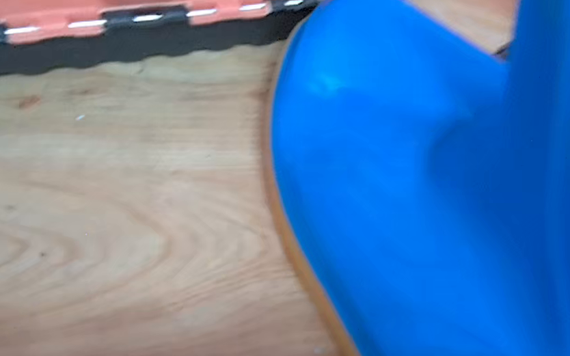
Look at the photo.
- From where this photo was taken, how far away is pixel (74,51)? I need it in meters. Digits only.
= 0.203
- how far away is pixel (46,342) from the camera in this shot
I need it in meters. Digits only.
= 0.154
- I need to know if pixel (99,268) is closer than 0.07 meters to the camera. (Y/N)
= N
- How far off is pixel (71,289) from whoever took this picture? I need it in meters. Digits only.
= 0.163
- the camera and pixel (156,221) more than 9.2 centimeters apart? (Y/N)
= Y
